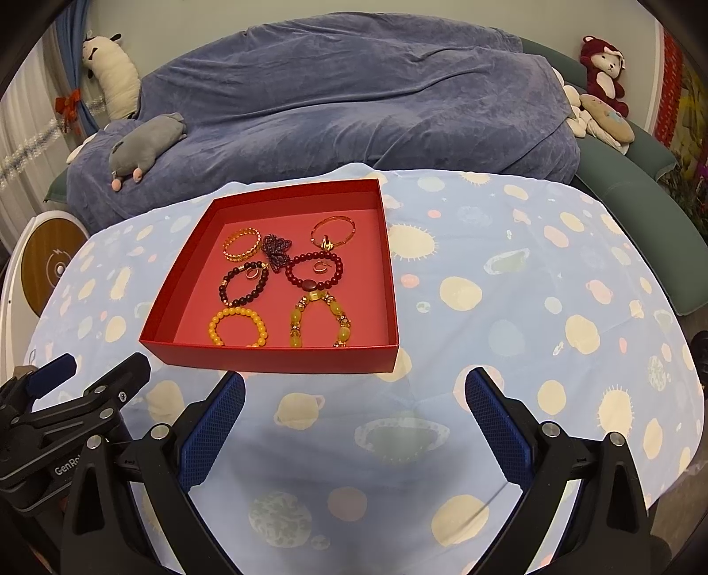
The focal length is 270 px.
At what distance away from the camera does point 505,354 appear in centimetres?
22.6

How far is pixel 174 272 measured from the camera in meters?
0.263

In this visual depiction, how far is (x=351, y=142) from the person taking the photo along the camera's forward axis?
2.492 feet

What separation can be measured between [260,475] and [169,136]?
131.4cm

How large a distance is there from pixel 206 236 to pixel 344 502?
352 mm

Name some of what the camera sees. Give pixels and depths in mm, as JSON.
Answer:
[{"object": "shallow red box", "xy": [275, 356], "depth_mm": 202}]

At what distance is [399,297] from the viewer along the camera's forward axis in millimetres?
276

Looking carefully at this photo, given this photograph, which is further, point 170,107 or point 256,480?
point 170,107

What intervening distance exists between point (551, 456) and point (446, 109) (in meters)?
1.100

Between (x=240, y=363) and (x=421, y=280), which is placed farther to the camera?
(x=421, y=280)

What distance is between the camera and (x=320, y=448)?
0.191 metres

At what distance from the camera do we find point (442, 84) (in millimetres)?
872

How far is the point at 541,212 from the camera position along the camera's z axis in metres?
0.362

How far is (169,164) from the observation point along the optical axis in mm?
771

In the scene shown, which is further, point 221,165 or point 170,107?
point 170,107

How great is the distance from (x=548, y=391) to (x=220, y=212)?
46.8 cm

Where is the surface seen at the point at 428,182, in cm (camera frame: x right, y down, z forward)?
(12.1, -19.1, 41.6)

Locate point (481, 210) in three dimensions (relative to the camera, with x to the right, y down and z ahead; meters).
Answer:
(0.187, -0.130, 0.364)
